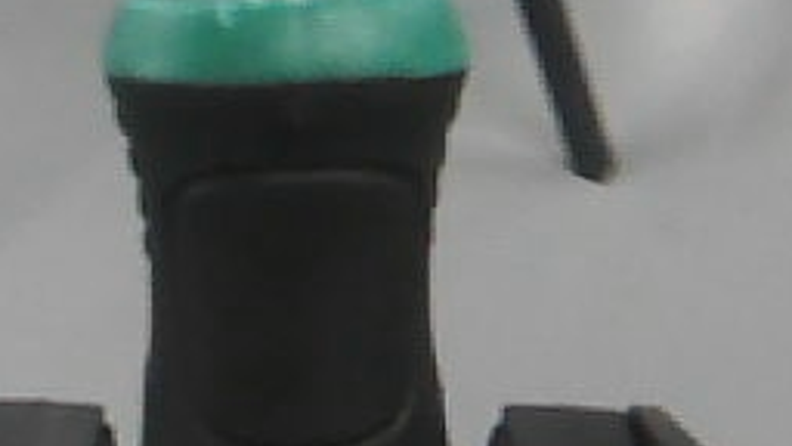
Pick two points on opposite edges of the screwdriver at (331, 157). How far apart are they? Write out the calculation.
True size ≈ 2.1 cm
Endpoints: (131, 157), (440, 157)
Apparent size = 440 - 131 = 309 px
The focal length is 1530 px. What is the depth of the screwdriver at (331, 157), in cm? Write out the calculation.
Depth = focal length · true size / apparent size = 1530 · 2.1 / 309 = 10.4 cm
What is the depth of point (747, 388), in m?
1.416
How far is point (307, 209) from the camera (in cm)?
9.8
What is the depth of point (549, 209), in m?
1.622
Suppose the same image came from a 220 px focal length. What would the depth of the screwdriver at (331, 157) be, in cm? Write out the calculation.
Depth = focal length · true size / apparent size = 220 · 2.1 / 309 = 1.5 cm
